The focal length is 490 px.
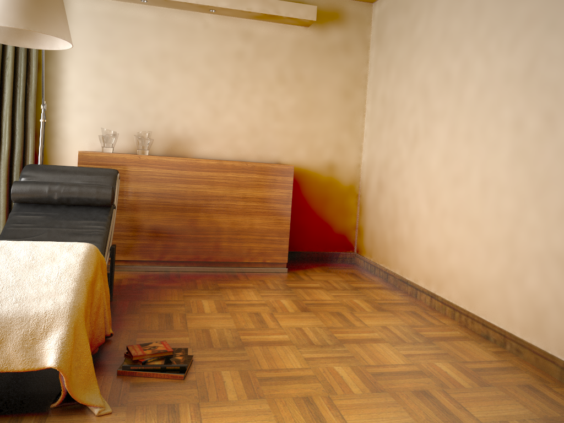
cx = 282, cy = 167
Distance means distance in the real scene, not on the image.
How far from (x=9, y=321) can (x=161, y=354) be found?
665mm

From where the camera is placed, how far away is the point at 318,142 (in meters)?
4.53

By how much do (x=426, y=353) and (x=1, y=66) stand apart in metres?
3.44

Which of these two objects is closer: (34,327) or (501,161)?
(34,327)

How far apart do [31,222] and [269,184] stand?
1789 mm

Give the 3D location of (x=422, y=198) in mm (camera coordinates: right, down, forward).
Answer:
(1026, 221, 3547)

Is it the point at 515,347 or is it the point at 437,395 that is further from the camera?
the point at 515,347

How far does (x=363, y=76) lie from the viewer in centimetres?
462

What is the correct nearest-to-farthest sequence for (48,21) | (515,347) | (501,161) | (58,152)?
1. (48,21)
2. (515,347)
3. (501,161)
4. (58,152)

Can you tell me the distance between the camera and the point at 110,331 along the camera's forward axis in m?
2.37

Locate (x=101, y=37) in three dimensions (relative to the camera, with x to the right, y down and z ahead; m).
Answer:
(-1.50, -1.08, 4.05)

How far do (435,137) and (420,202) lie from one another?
1.64ft

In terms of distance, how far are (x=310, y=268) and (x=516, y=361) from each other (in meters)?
2.04

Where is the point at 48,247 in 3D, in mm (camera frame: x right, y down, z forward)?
(-970, 332, 2023)

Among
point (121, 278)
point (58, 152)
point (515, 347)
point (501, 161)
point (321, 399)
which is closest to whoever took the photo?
point (321, 399)

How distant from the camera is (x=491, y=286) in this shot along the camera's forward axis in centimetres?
277

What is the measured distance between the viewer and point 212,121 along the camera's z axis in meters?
4.29

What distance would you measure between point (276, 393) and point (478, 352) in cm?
122

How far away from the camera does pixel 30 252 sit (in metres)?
1.96

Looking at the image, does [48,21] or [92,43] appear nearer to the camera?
[48,21]

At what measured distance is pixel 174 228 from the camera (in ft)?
12.5

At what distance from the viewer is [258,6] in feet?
13.5

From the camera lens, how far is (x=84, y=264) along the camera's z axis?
195 centimetres
